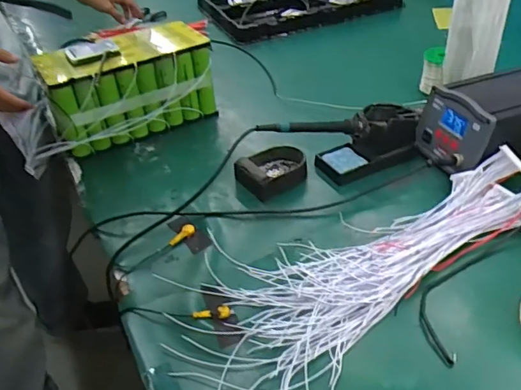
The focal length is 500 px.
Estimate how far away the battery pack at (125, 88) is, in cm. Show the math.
Edges: (49, 106), (210, 63)
True size ~ 30.5 cm
Size in pixels = sqrt((210 - 49)**2 + (106 - 63)**2) = 167 px
Distance from the camera = focal length * true size / size in pixels = 500 * 30.5 / 167 = 91.3 cm
